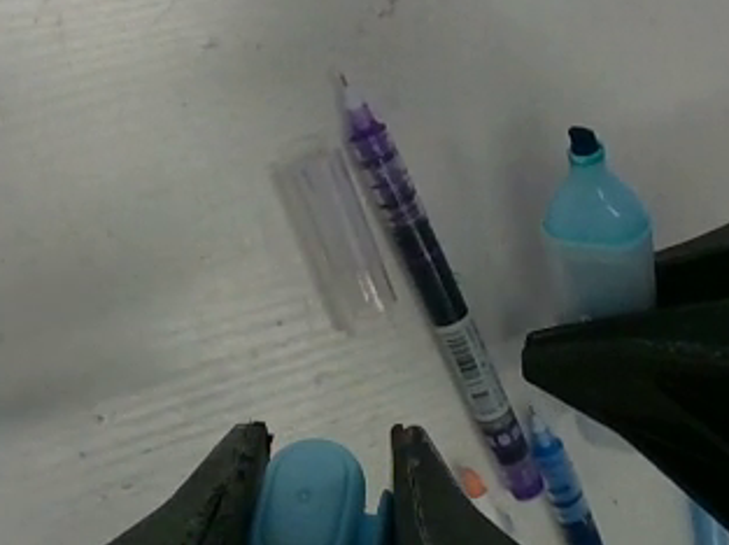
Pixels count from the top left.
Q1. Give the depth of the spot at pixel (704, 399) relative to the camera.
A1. 18.0 cm

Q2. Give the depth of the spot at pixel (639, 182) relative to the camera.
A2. 24.7 cm

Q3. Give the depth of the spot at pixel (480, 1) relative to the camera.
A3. 21.8 cm

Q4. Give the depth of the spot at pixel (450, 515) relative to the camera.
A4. 10.0 cm

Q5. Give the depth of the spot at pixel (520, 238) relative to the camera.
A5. 23.4 cm

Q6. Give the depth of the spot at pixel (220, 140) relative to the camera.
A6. 19.8 cm

